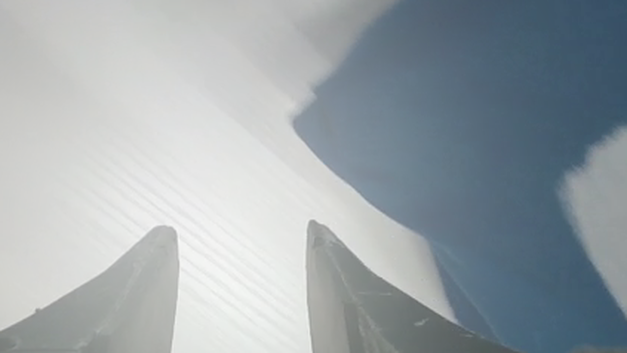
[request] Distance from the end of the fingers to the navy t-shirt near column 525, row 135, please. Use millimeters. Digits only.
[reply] 125
